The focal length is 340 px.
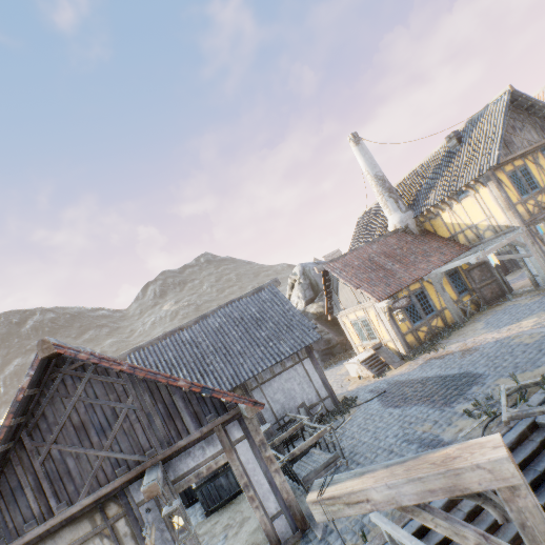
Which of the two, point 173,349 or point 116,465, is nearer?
point 116,465

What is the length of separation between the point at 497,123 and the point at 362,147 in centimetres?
681

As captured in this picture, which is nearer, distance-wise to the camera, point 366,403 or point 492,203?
point 366,403

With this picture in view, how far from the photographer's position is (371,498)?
7.92ft

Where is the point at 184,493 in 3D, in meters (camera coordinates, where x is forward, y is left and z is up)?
(11.46, 3.11, -7.87)

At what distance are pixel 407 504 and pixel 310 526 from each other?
6320 millimetres

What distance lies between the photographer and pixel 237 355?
42.4 ft

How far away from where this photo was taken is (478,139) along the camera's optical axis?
1679 centimetres

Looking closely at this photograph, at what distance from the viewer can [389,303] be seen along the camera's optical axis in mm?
14310

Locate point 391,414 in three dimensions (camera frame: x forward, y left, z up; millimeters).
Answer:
(10675, -3840, -4581)

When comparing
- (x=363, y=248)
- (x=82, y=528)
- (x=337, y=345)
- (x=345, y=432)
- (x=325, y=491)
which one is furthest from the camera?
(x=337, y=345)

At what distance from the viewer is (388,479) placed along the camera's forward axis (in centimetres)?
238

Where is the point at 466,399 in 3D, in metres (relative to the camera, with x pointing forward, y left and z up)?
(9.27, -5.39, -3.55)

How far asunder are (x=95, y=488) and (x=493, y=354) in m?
12.0

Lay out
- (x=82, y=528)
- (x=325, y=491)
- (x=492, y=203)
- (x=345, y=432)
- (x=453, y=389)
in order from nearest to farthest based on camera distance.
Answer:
(x=325, y=491) → (x=82, y=528) → (x=453, y=389) → (x=345, y=432) → (x=492, y=203)

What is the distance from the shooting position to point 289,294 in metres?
27.6

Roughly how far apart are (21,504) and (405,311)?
49.6 ft

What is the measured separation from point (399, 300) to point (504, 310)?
15.0 ft

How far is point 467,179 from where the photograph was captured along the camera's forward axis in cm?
1610

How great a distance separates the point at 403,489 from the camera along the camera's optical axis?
7.61 feet

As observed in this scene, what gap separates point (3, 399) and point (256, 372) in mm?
86638

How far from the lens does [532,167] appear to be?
54.7 feet

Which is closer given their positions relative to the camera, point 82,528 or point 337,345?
point 82,528
